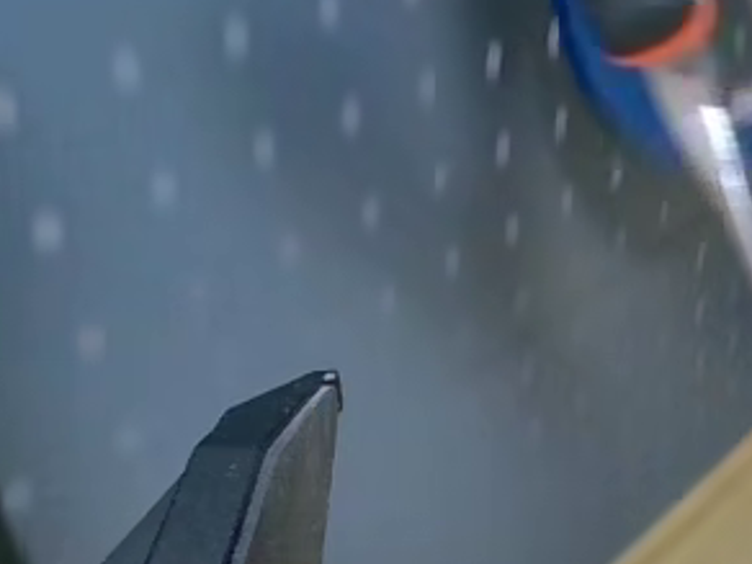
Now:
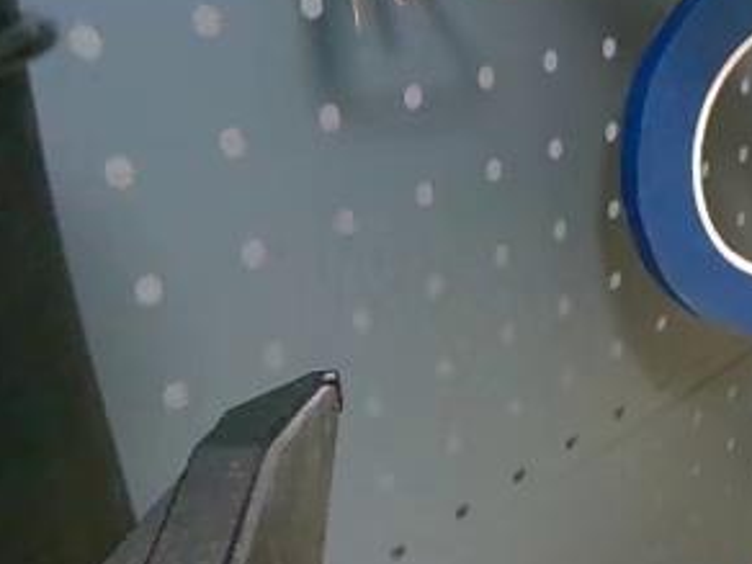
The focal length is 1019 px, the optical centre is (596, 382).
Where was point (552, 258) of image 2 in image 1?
[482, 101]
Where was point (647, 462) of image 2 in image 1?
[605, 330]
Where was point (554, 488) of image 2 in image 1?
[501, 357]
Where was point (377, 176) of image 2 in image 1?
out of view
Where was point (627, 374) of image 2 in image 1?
[577, 234]
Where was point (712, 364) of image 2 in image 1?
[673, 224]
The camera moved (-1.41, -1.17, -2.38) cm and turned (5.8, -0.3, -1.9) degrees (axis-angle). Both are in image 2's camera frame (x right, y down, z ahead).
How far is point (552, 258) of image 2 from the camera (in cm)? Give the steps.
Same point in image 1: (482, 101)
Lens distortion: small
Corrected for the turn = (482, 101) rotated by (-5.8, 0.3, 1.9) degrees = (497, 206)
Shift in x = 497 - 552 = -55 px
Pixels from centre = 497 - 596 = -99 px
Depth = (focal length * move right - pixels from centre * move ahead) / shift = (1019 * (-1.41) - (-99) * (-2.38)) / (-55) = (-1436.79 - 235.62) / (-55) = -1672.41 / (-55) = 30.4 cm
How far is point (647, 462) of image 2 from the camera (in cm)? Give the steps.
Same point in image 1: (605, 330)
Lens distortion: small
Corrected for the turn = (605, 330) rotated by (-5.8, 0.3, 1.9) degrees = (610, 434)
Shift in x = 610 - 647 = -37 px
Pixels from centre = 610 - 596 = 14 px
Depth = (focal length * move right - pixels from centre * move ahead) / shift = (1019 * (-1.41) - 14 * (-2.38)) / (-37) = (-1436.79 - (-33.32)) / (-37) = -1403.47 / (-37) = 37.9 cm
